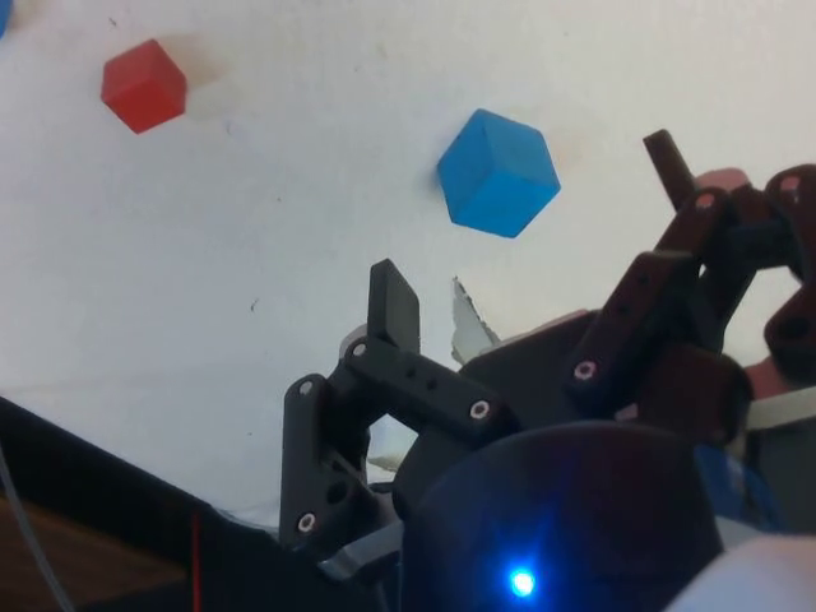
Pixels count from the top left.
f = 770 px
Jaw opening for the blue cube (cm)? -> 6.8
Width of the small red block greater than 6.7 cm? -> No.
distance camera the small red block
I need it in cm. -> 37.9
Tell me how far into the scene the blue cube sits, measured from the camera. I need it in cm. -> 44.0
